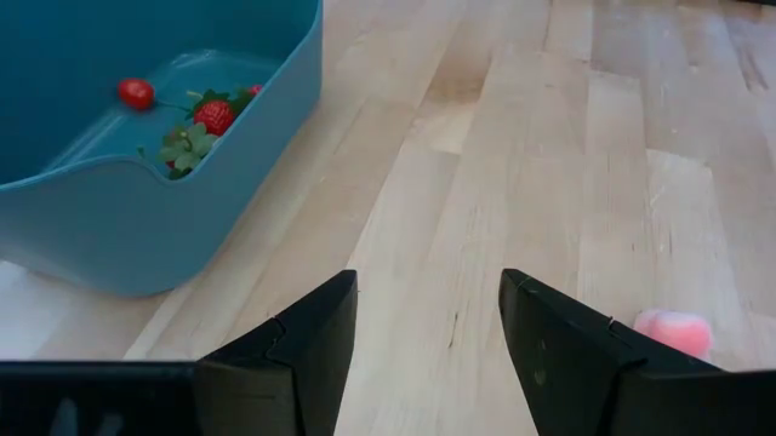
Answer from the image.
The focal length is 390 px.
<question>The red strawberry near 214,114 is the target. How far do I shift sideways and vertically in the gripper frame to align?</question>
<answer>left: 14.1 cm, up: 3.2 cm</answer>
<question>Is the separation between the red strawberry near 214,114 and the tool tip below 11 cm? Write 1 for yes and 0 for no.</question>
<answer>0</answer>
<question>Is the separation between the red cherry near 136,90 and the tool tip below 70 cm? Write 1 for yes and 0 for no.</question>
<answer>1</answer>
